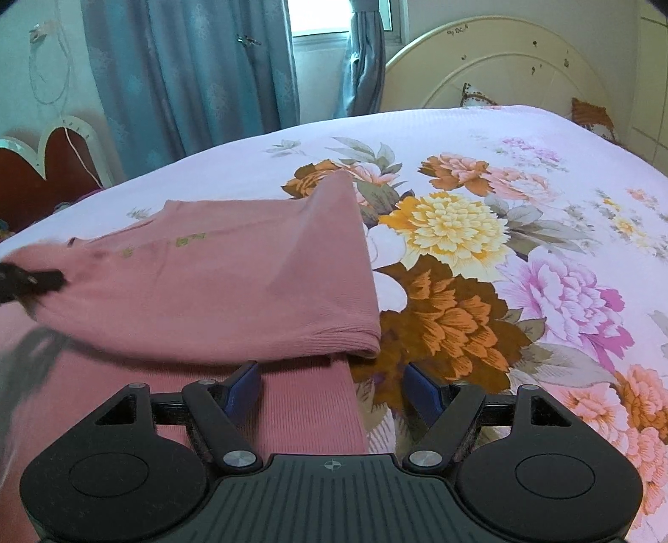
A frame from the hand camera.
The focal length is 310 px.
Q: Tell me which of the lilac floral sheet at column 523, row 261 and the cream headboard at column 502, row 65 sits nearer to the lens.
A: The lilac floral sheet.
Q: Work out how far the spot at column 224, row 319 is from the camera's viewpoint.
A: 17.7 centimeters.
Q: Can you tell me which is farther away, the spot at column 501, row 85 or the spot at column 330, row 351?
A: The spot at column 501, row 85.
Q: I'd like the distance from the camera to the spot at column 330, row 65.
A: 116.8 centimeters.
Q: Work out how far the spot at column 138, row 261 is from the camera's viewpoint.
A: 23.5 centimeters.
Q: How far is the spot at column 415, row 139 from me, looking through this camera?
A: 43.4 centimeters.
